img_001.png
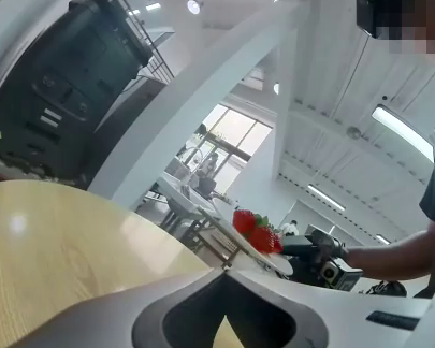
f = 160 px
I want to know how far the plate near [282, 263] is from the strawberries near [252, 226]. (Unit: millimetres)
75 mm

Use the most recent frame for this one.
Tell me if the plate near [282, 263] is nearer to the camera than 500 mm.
Yes

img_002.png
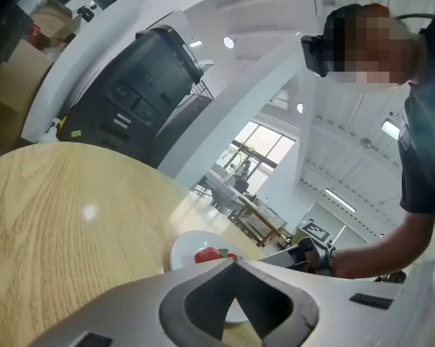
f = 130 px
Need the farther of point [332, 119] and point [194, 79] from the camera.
Point [332, 119]

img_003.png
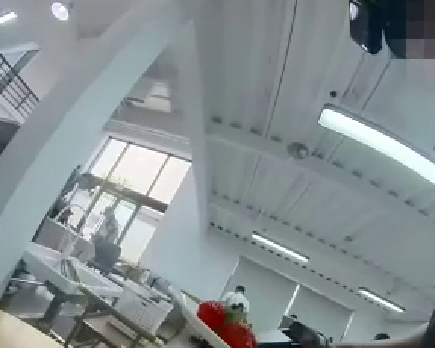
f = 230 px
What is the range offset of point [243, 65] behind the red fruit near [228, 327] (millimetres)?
1687 mm

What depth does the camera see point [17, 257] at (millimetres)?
593 mm

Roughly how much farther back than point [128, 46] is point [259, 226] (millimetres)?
2423 mm

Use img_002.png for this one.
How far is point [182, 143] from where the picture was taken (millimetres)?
833 mm

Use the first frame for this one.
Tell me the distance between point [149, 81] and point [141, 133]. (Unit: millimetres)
536 mm

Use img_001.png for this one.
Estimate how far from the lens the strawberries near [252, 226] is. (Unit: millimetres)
191 mm

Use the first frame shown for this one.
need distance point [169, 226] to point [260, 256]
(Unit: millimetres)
985 mm

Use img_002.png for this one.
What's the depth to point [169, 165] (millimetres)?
822 mm

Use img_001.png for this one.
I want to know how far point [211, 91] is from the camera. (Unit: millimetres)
799 mm

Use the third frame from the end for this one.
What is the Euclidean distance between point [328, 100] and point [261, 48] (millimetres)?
1364 mm

